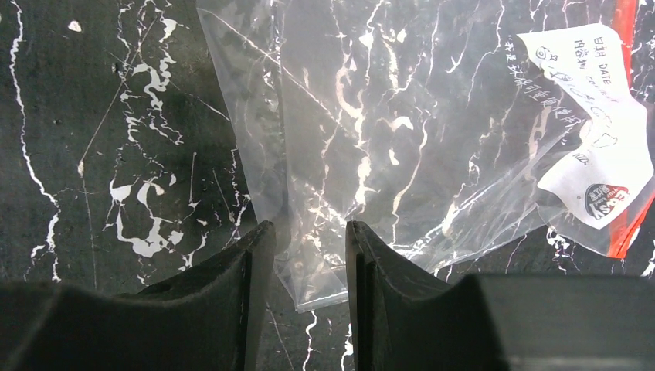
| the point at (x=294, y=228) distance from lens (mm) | 194 |
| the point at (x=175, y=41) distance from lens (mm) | 153 |
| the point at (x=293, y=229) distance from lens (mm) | 194 |
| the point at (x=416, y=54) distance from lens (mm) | 190 |
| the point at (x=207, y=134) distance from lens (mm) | 167 |
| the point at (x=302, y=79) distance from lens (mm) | 174 |
